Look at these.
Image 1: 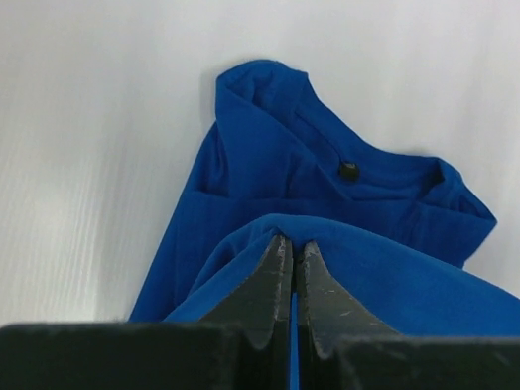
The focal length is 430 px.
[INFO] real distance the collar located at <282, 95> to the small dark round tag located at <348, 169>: 7.6 centimetres
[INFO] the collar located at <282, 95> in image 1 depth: 30.0 centimetres
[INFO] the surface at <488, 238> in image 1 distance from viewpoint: 38.5 centimetres
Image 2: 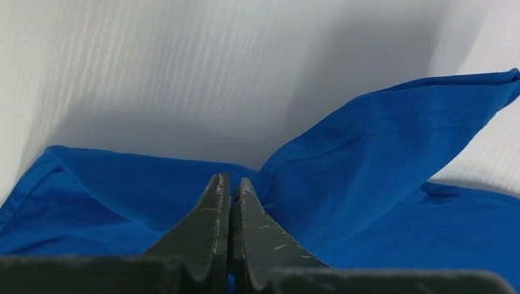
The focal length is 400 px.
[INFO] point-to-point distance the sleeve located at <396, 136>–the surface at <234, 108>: 8.9 centimetres
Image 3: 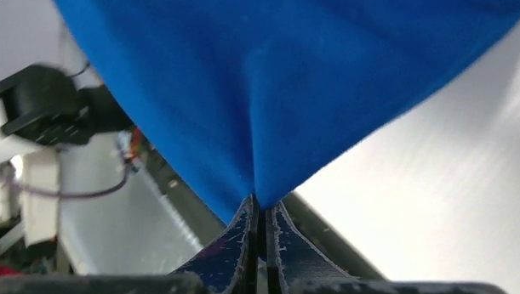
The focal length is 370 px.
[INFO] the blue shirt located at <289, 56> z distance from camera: 16.4 centimetres
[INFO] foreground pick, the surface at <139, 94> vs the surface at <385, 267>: The surface at <139, 94>
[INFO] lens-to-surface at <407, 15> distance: 17.5 centimetres
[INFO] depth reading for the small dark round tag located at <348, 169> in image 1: 32.4 centimetres
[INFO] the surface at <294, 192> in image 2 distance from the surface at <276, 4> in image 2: 10.1 centimetres
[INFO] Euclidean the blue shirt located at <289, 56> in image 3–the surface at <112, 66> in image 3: 9.1 centimetres
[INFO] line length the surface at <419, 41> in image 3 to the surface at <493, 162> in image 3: 8.8 centimetres
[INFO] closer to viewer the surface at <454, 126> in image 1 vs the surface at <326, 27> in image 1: The surface at <326, 27> in image 1
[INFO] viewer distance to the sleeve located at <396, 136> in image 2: 20.5 centimetres
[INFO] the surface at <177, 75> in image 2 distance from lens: 22.2 centimetres
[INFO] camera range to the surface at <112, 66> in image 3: 18.9 centimetres
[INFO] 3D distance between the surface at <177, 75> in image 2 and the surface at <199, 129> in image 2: 3.4 centimetres
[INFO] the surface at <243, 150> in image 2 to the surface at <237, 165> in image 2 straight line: 1.0 centimetres
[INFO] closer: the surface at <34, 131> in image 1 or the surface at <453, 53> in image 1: The surface at <34, 131> in image 1
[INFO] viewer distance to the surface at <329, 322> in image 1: 7.8 centimetres
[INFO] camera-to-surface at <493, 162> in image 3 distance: 20.2 centimetres
